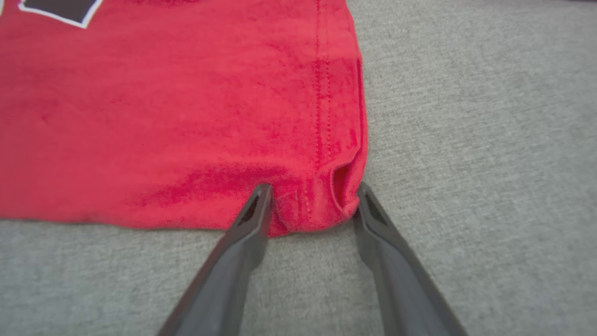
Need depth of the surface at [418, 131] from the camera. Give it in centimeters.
10.6 cm from the camera.

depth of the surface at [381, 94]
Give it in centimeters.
The camera is 11.8 cm from the surface at [381, 94].

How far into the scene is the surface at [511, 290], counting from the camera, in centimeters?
It's about 7.8 cm away.

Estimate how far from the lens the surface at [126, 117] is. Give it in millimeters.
The camera is 119 mm from the surface at [126, 117].

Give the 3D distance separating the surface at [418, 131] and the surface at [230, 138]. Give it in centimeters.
About 7.9 cm, straight-line.

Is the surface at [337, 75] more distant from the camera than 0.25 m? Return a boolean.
false

